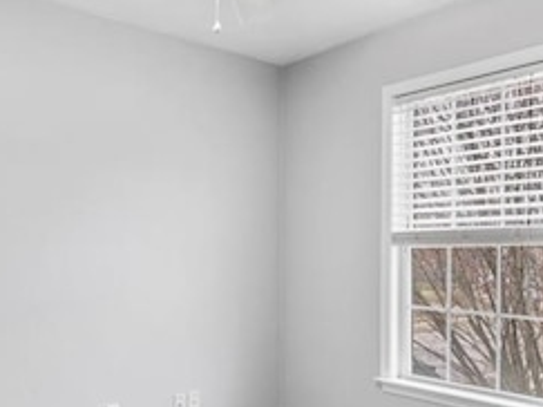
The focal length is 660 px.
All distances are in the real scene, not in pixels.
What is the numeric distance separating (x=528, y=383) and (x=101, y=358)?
6.95 feet

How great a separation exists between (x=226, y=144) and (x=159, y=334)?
1.20m

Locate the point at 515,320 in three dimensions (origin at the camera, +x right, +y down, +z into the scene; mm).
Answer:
(1152, 562, 3073)

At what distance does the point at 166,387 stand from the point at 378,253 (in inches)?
55.2

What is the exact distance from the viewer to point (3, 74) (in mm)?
3153

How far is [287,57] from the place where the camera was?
163 inches

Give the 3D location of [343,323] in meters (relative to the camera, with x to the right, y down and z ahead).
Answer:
(0.42, 0.71, 3.79)

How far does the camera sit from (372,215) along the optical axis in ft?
12.1

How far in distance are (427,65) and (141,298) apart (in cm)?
194

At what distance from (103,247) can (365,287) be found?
144 centimetres

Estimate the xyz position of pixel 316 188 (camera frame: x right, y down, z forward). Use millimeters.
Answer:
(272, -75, 4026)

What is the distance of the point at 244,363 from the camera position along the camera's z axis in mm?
4001

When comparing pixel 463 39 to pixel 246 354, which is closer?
pixel 463 39

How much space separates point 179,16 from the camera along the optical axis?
3494 millimetres

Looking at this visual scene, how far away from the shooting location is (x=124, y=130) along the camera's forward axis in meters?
3.57

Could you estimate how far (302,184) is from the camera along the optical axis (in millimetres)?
4115

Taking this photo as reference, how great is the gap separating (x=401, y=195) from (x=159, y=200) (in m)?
1.33

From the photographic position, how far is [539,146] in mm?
2954

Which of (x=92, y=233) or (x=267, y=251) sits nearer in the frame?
(x=92, y=233)

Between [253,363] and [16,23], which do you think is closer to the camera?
[16,23]

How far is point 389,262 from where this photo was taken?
355 cm
